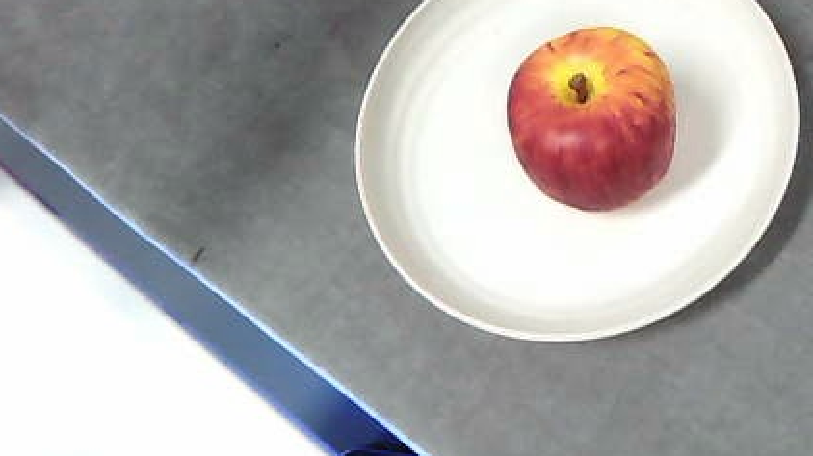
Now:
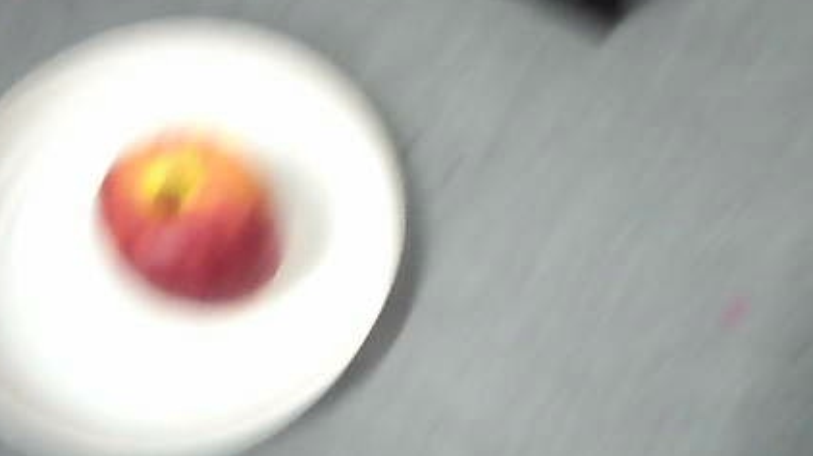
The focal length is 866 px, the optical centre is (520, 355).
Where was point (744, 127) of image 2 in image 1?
out of view
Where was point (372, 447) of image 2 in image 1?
[738, 363]
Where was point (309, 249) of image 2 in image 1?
[699, 153]
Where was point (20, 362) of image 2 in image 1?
[429, 236]
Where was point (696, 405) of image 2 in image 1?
out of view
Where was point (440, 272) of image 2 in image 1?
out of view
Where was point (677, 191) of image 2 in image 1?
out of view
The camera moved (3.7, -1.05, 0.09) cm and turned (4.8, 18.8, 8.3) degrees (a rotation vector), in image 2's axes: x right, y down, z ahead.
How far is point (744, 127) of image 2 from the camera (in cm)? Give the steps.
Same point in image 1: out of view, so can't triangulate
Depth ≈ 45.8 cm
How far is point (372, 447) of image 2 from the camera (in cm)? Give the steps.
Same point in image 1: (738, 363)
Lens distortion: small
Corrected for the turn = (738, 363) rotated by (-4.8, -18.8, -8.3) degrees = (454, 425)
Parallax in x = 454 - 372 = 82 px
Pixels from centre = 454 - 520 = -66 px
Depth = (focal length · move right - pixels from centre · move ahead) / parallax = (866 · 3.7 - (-66) · 0.09) / 82 = (3204.2 - (-5.94)) / 82 = 3210.14 / 82 = 39.1 cm
